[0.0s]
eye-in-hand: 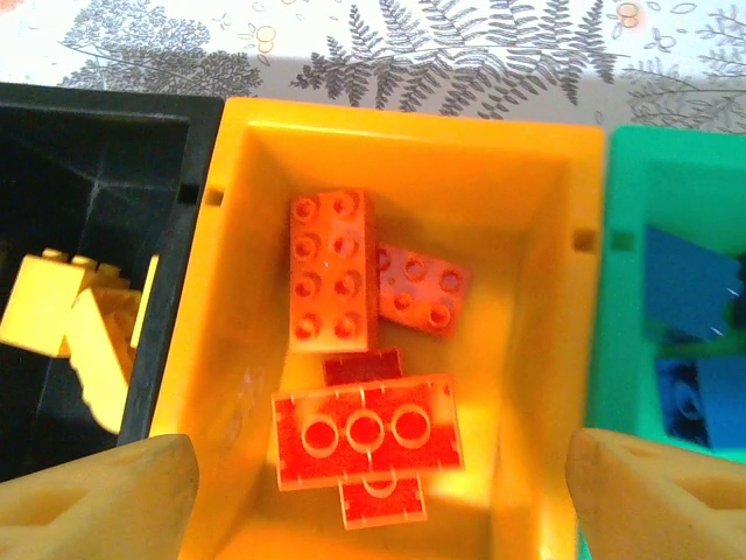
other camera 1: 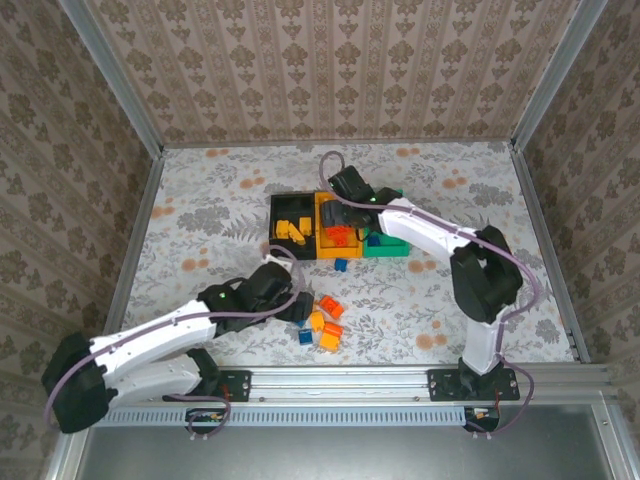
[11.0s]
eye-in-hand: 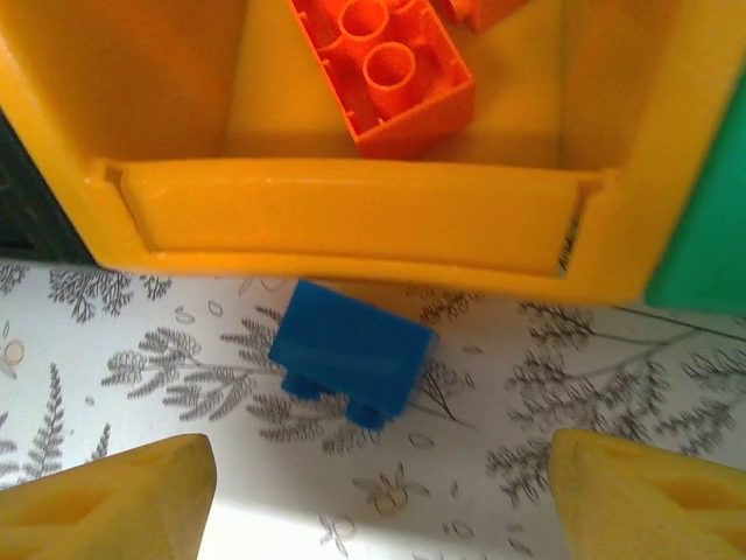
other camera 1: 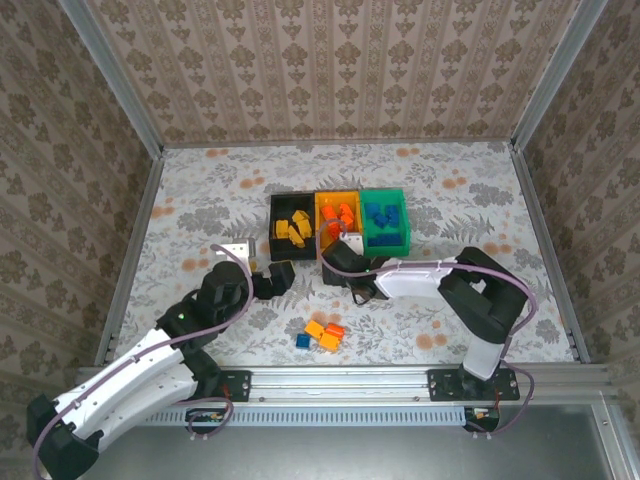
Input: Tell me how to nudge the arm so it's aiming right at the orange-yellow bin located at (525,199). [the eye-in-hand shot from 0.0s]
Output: Slide 5.2 centimeters to the right and 2.9 centimeters up.
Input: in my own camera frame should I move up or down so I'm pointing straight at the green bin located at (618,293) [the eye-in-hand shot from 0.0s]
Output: Up, in the image.
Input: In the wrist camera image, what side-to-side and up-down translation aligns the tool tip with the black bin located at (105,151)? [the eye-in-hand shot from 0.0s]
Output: Move 11.5 centimeters to the left and 4.0 centimeters up to align with the black bin located at (105,151).
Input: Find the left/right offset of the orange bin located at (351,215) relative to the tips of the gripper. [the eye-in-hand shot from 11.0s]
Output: It's 0.6 centimeters to the left.
